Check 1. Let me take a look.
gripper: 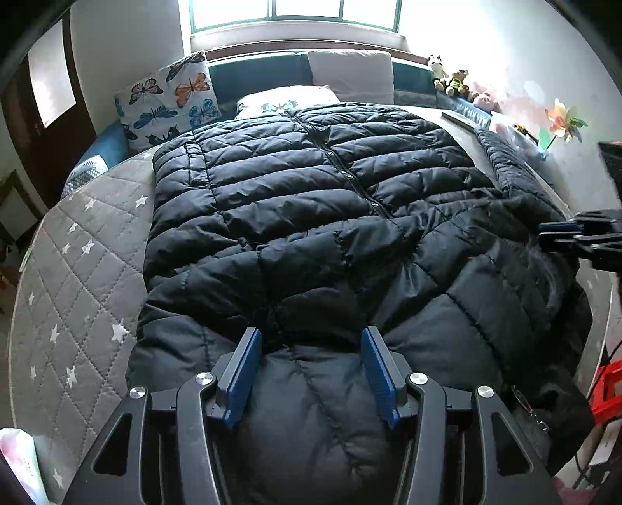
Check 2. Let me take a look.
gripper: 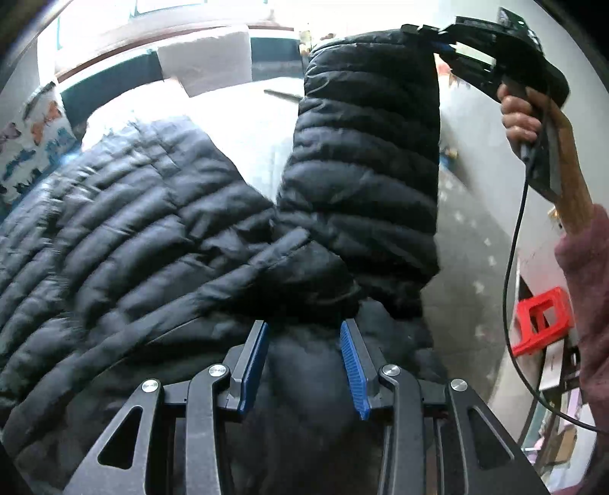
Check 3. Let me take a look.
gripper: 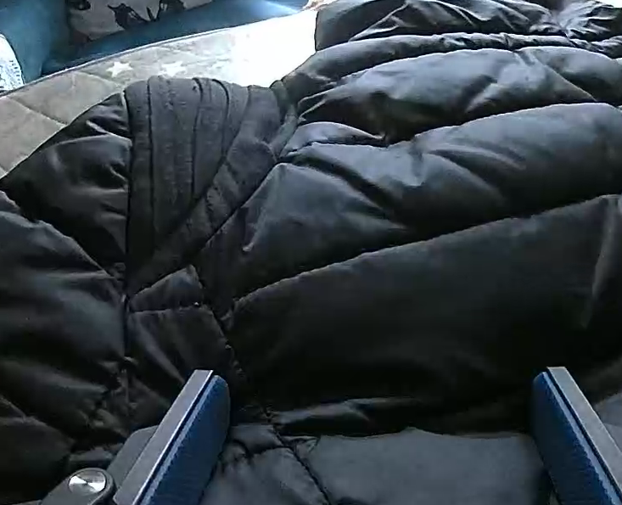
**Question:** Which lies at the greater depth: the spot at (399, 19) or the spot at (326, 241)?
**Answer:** The spot at (399, 19) is the farther one.

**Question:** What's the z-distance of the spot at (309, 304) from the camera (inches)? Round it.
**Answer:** About 5 inches from the camera.

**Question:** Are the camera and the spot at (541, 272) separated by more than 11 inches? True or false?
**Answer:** False.

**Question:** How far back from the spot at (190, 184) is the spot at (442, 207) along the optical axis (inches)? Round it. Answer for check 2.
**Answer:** The spot at (442, 207) is farther by 6 inches.

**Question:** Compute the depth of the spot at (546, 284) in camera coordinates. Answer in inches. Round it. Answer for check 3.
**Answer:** Roughly 5 inches.

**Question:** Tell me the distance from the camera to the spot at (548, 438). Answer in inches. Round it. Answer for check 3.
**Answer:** Close to 4 inches.

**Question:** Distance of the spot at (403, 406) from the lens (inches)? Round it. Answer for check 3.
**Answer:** About 5 inches from the camera.

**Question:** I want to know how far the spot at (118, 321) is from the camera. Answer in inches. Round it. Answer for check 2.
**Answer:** Approximately 6 inches.

